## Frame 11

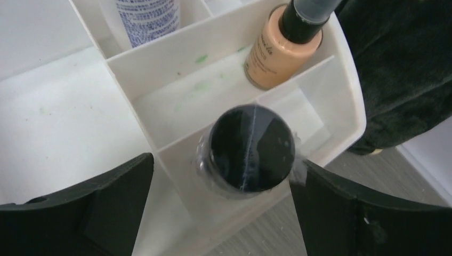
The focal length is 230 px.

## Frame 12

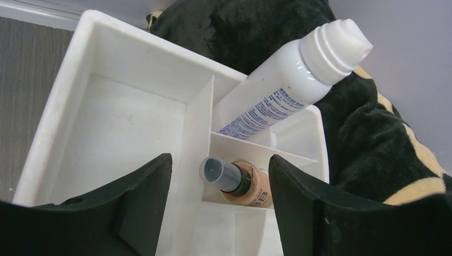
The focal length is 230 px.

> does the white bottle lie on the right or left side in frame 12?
Right
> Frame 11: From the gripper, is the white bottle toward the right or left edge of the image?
Left
